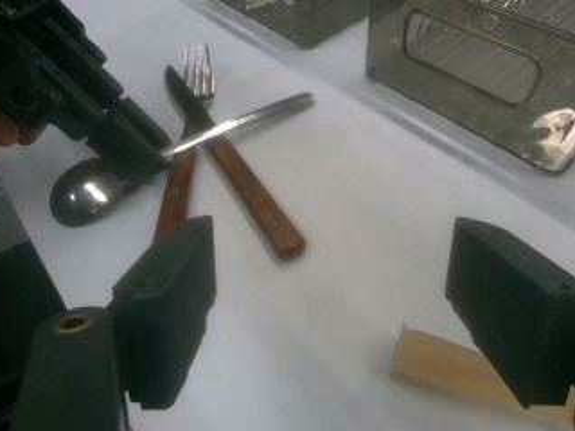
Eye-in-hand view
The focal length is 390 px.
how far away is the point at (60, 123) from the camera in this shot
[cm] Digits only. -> 18.7
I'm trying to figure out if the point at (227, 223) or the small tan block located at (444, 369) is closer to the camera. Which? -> small tan block located at (444, 369)
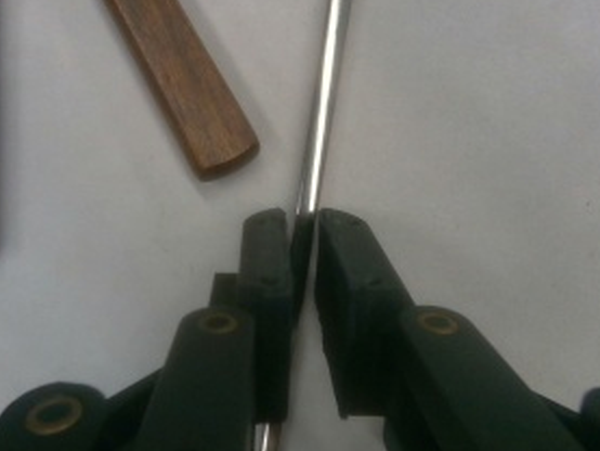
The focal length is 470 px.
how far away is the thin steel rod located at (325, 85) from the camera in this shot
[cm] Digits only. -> 11.4
